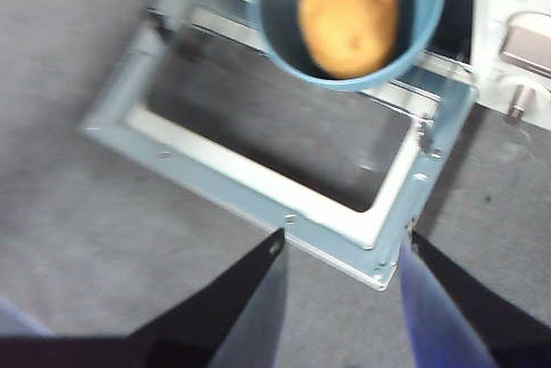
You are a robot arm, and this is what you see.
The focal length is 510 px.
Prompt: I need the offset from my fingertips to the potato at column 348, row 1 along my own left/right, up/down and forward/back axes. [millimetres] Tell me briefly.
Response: Travel 2 millimetres to the right, 41 millimetres up and 205 millimetres forward.

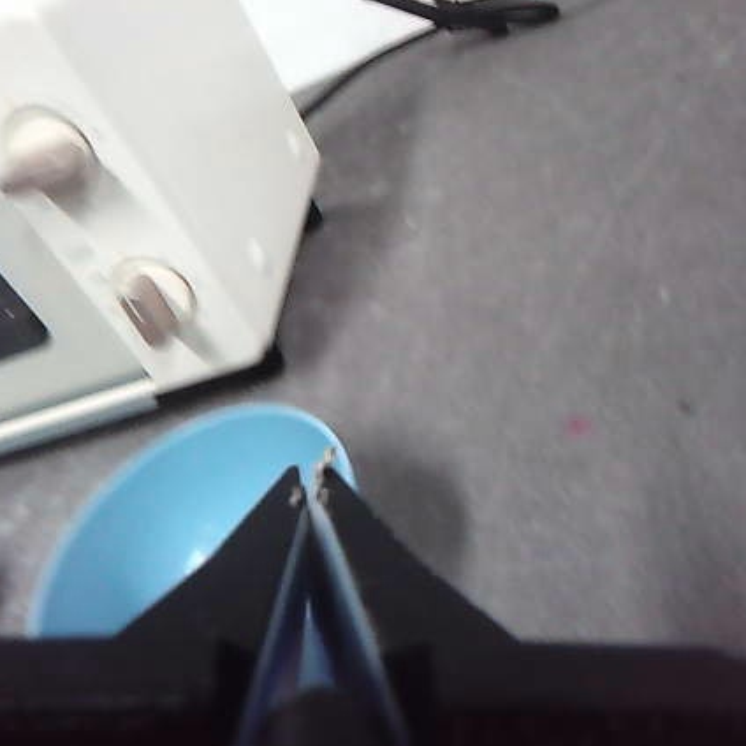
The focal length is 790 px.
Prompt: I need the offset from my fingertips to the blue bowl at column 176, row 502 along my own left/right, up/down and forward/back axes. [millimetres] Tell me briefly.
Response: Travel 53 millimetres to the left, 107 millimetres down and 158 millimetres forward.

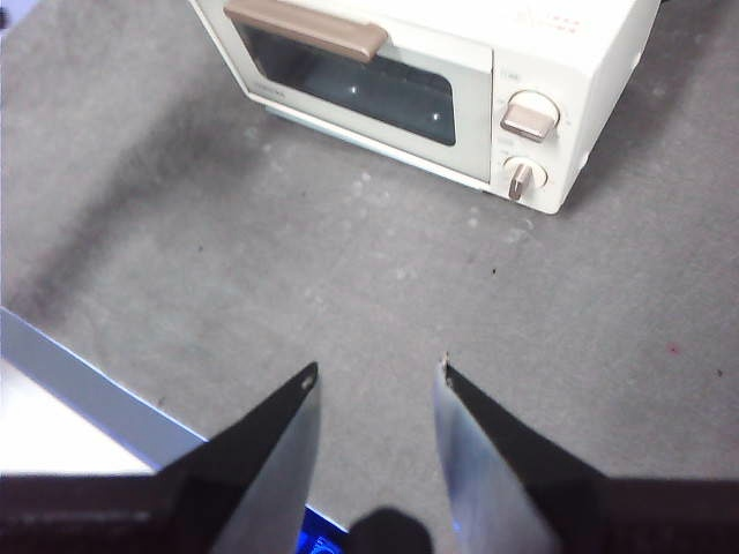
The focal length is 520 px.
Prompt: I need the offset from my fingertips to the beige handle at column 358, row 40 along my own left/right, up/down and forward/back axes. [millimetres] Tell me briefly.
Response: Travel 13 millimetres to the left, 93 millimetres up and 284 millimetres forward.

